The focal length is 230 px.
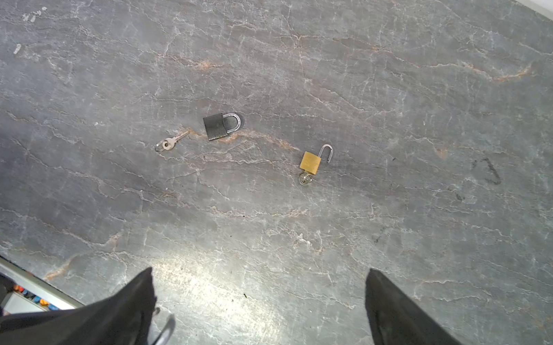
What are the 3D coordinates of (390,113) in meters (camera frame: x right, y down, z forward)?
(0.174, -0.087, 0.364)

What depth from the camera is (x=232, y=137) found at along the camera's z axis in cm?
32.9

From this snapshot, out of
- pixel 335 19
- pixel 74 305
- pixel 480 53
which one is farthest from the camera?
pixel 480 53

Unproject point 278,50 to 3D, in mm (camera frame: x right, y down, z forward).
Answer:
(3, -179, 348)

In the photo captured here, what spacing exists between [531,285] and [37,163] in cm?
71.4

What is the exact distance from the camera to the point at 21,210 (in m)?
0.29

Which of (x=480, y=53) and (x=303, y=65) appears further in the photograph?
(x=480, y=53)

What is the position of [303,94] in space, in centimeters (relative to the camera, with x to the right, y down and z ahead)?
(4.1, -11.2, 34.8)

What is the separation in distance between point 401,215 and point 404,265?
0.211 feet

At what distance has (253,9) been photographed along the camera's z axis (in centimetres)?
34.7

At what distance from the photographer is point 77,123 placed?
30.2cm

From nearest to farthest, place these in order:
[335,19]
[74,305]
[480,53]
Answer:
[74,305] → [335,19] → [480,53]

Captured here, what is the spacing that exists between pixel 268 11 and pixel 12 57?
38.4 centimetres

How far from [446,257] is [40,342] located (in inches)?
16.92

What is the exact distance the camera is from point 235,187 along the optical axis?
1.066ft

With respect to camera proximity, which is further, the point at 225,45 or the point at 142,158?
the point at 225,45

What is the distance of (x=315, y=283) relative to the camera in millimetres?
331

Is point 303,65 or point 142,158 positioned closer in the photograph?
point 142,158

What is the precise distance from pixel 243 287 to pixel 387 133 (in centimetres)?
29.4

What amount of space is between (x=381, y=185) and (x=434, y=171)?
0.09 meters

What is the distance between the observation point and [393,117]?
36.4 centimetres

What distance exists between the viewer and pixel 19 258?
28.3 centimetres

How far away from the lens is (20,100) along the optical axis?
29.3 cm
